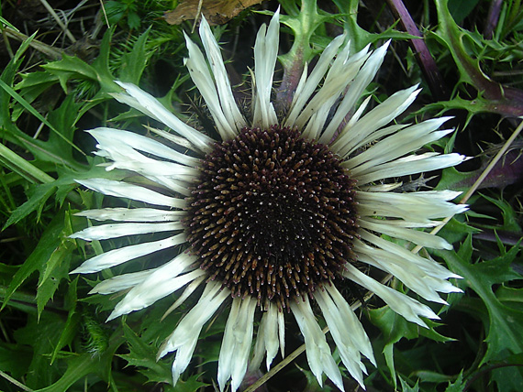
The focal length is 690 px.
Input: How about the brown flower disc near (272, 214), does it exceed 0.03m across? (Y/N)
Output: Y
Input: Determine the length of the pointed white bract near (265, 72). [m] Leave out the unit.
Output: 0.027
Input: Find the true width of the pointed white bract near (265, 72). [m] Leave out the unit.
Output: 0.004
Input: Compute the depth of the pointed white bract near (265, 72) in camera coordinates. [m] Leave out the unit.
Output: 0.155
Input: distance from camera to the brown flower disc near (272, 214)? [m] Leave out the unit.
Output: 0.156
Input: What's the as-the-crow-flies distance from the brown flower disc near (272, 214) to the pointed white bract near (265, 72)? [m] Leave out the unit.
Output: 0.032
